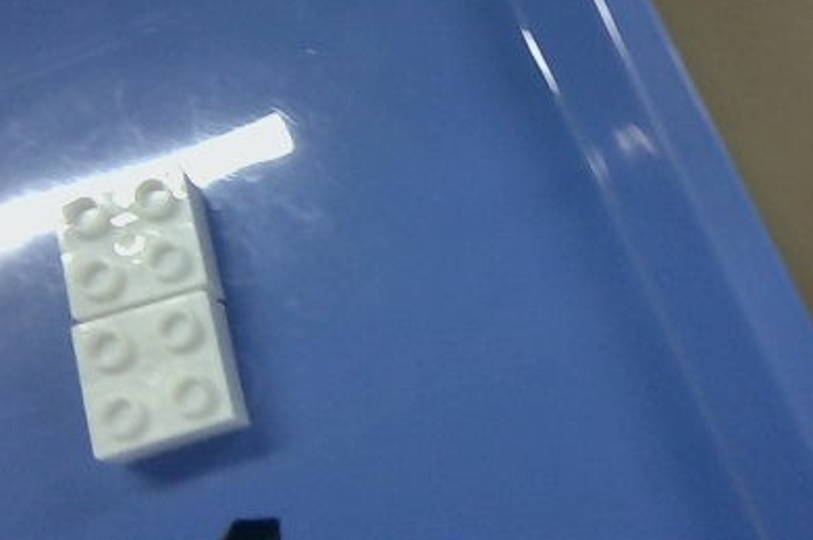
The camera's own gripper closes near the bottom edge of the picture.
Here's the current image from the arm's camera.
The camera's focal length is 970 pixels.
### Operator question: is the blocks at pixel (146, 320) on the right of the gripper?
no

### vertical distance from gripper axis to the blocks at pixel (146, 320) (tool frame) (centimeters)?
up 1.9

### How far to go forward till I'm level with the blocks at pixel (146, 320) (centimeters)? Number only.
6.9

